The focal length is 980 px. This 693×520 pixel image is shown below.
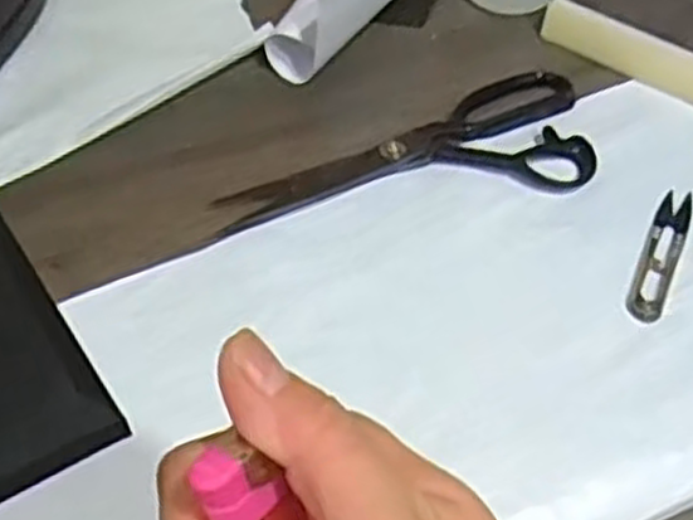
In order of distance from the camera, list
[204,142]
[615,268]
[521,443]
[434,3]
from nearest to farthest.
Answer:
[521,443], [615,268], [204,142], [434,3]

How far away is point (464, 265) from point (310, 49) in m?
0.192

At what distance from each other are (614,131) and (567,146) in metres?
0.038

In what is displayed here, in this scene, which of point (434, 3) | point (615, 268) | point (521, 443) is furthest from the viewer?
point (434, 3)

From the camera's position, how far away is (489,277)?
0.557 m

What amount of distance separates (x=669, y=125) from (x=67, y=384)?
512 millimetres

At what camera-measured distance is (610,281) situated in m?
0.556

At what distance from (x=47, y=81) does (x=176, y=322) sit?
0.236 meters

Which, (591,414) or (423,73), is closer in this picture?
(591,414)

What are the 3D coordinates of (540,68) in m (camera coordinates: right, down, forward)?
(0.133, -0.131, 0.663)

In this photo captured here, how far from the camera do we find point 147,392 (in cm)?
51.2

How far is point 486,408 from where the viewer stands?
1.700 feet

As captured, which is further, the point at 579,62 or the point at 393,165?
the point at 579,62

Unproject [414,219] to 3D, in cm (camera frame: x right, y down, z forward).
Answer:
(4.1, -2.4, 58.2)

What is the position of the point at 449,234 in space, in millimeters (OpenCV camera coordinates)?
(61, -15, 573)

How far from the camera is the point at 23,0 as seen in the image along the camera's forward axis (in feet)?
2.321

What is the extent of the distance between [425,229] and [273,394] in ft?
1.200

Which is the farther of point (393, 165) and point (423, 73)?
point (423, 73)

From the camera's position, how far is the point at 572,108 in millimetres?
642

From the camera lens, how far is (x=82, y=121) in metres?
0.656

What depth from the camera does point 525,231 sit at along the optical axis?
1.889 feet

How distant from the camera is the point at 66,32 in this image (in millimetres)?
704

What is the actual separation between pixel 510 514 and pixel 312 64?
1.069ft
